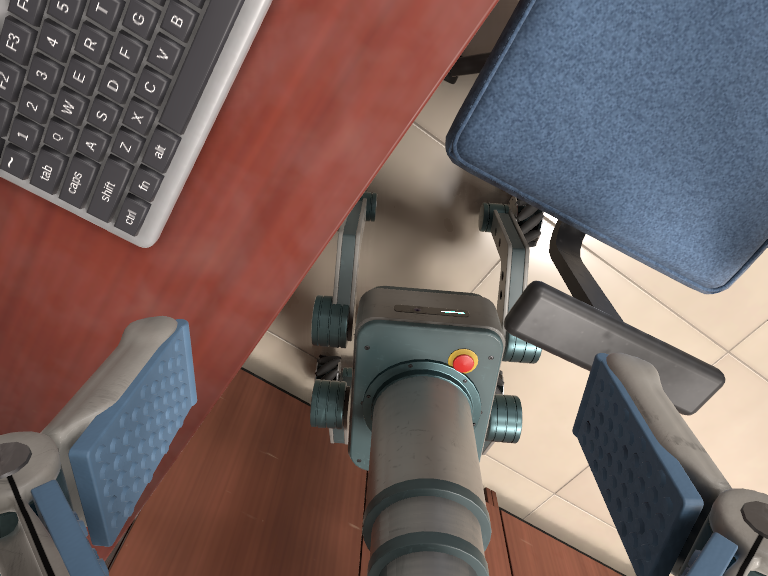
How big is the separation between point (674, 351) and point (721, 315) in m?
0.891

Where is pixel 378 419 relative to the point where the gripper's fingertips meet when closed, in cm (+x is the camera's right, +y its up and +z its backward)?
(-0.9, -17.7, -68.4)

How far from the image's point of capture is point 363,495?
1.200m

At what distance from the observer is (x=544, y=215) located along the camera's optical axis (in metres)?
1.158

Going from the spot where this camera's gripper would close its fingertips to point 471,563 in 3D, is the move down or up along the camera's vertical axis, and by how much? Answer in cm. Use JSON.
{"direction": "down", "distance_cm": 28.8}

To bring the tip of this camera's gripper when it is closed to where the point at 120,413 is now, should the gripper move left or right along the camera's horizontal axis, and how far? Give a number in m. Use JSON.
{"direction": "left", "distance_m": 0.050}

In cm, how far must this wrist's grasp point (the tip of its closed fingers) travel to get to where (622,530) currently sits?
6.0

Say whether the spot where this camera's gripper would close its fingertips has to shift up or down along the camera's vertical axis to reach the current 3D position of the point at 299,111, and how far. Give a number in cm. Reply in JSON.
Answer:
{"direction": "up", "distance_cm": 13.8}

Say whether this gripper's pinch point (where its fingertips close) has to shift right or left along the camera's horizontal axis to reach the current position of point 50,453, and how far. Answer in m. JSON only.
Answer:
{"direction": "left", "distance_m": 0.055}

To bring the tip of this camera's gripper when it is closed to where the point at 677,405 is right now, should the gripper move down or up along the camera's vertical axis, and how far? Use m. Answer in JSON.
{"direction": "down", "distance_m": 0.097}

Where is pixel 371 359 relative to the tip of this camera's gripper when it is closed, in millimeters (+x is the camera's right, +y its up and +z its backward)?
(-21, -92, -728)

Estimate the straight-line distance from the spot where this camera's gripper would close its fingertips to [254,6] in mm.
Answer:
271

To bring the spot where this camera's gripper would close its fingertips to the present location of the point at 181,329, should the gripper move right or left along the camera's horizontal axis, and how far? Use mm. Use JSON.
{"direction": "left", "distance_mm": 48}

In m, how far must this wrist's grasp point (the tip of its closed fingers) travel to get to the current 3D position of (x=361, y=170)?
0.260

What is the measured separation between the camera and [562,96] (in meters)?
0.601

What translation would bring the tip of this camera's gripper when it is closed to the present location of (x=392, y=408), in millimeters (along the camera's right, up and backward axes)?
(12, -158, -671)

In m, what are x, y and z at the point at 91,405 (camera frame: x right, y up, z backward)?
(-0.053, -0.021, -0.099)

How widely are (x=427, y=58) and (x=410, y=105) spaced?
0.098ft

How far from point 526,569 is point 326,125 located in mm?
1329

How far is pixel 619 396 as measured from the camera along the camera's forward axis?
115 mm
